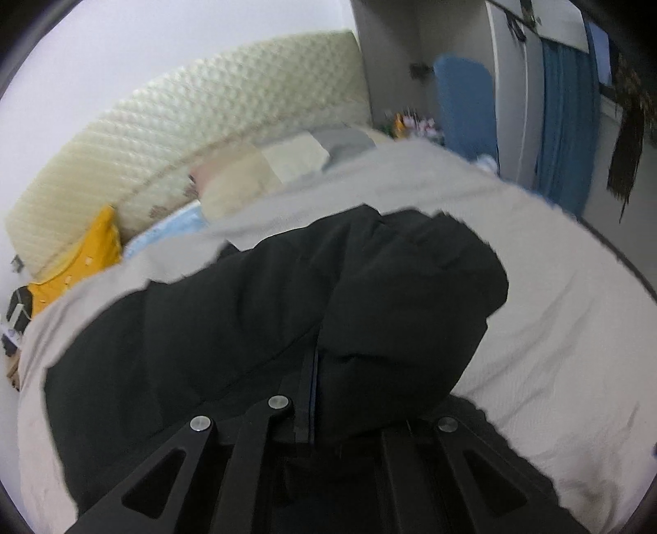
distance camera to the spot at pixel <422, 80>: 0.896 metres.
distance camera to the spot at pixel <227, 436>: 0.066 metres.
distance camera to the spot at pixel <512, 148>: 0.845 metres.
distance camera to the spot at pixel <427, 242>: 0.116 metres.
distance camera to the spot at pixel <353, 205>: 0.486 metres.
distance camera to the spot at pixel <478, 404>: 0.214 metres.
